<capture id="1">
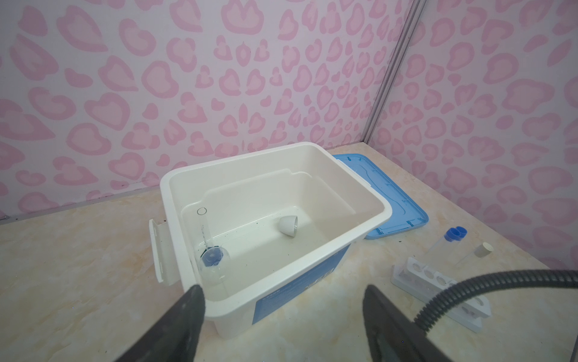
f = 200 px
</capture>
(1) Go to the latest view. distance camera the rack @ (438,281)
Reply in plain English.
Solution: 39.6 centimeters from the camera.
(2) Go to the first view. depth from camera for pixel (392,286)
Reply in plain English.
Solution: Its depth is about 42.1 centimeters.
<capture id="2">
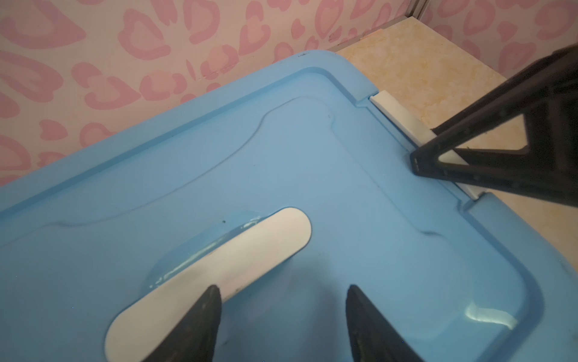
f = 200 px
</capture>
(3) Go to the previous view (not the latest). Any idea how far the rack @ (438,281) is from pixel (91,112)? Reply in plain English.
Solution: It comes to 77.2 centimeters.
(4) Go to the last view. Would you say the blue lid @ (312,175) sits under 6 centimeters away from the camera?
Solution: nope
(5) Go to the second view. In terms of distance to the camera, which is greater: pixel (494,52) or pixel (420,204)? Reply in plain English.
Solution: Pixel (494,52), I'd say.
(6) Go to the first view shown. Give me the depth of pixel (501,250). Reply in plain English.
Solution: The camera is 53.7 centimeters from pixel (501,250).
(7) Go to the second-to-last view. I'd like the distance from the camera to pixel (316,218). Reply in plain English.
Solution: The depth is 49.9 centimeters.
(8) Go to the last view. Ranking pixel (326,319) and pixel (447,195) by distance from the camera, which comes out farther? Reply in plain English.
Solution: Pixel (447,195) is deeper.
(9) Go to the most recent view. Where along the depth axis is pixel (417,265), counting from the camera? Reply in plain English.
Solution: Approximately 11.1 centimeters.
